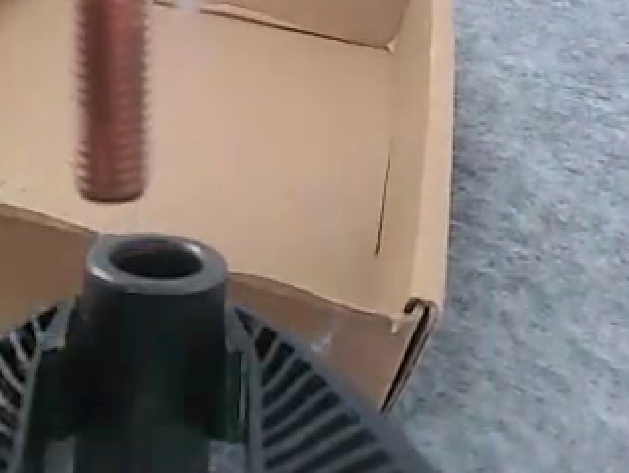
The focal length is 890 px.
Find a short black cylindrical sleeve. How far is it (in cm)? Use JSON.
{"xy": [145, 408], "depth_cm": 11.2}
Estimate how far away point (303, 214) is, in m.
0.231
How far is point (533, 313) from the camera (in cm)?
21.3
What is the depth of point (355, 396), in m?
0.101
